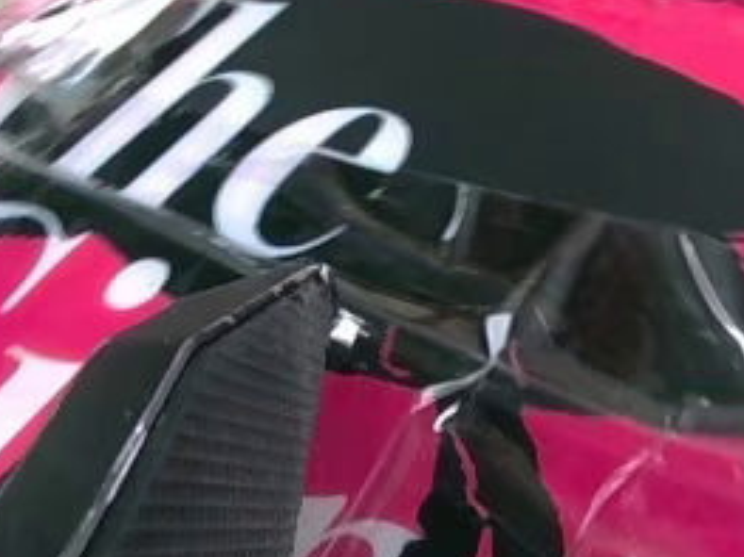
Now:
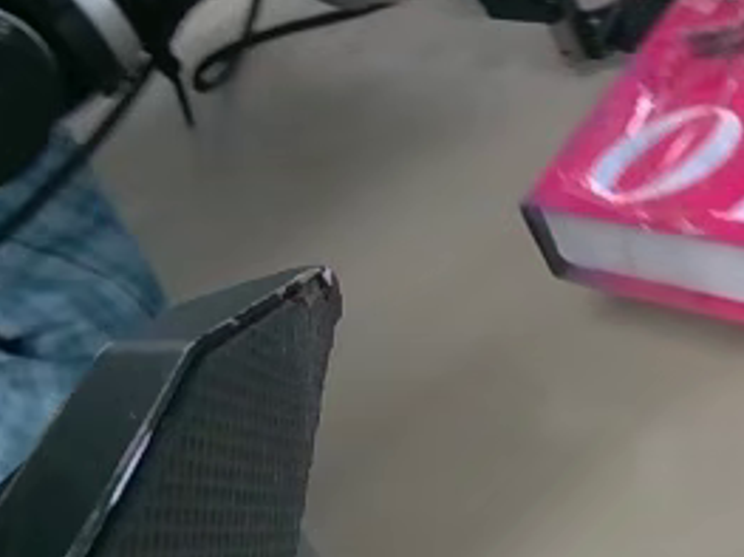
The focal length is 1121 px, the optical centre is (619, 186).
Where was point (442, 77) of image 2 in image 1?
out of view
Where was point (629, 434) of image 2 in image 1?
out of view
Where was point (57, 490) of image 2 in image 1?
on the gripper
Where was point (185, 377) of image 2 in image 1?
on the gripper
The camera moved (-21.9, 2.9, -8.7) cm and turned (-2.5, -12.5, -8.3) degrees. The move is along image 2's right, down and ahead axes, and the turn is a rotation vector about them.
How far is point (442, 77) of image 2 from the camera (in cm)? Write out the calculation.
Match in image 1: out of view, so can't triangulate
Estimated depth ≈ 40.7 cm
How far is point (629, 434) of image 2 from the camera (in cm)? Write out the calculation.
Match in image 1: out of view, so can't triangulate
Estimated depth ≈ 26.8 cm
